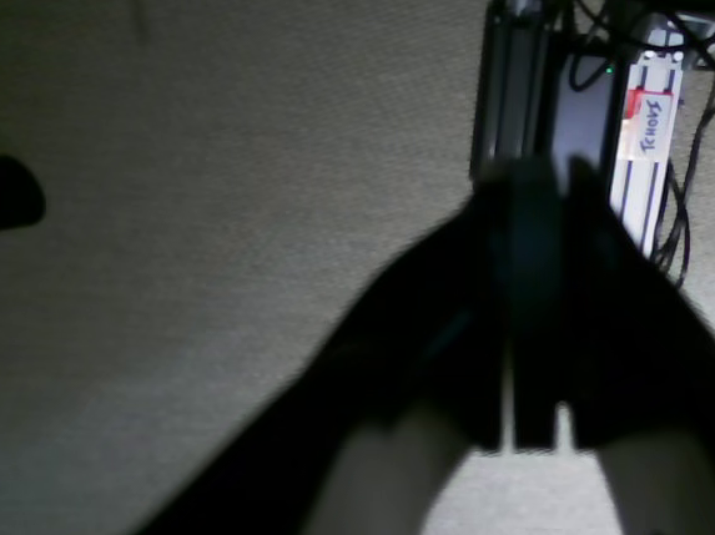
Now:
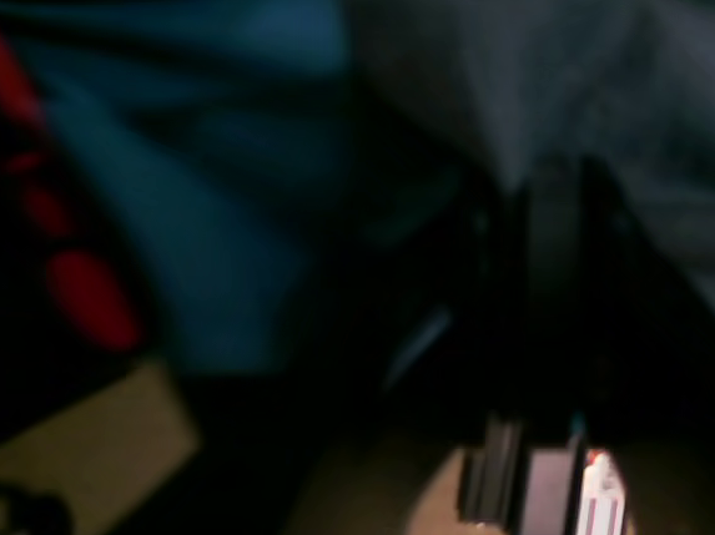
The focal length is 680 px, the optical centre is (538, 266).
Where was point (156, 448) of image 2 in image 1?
[114, 94]
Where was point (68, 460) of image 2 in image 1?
[15, 108]
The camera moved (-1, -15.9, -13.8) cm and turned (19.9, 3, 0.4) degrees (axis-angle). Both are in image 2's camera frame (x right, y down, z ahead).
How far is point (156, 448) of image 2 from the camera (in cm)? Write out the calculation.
Same point in image 1: (114, 94)
Lens distortion: small
With the camera's turn undone = (114, 94) rotated by (-19.9, -3, -0.4) degrees = (74, 335)
Parallax in y = 335 − 448 = -113 px
Pixels from centre = 335 − 266 = 69 px
Depth = (focal length × move down − pixels from centre × move ahead) ÷ parallax = (680 × (-15.9) − 69 × (-13.8)) ÷ (-113) = (-10812 − (-952.2)) ÷ (-113) = -9859.8 ÷ (-113) = 87.3 cm
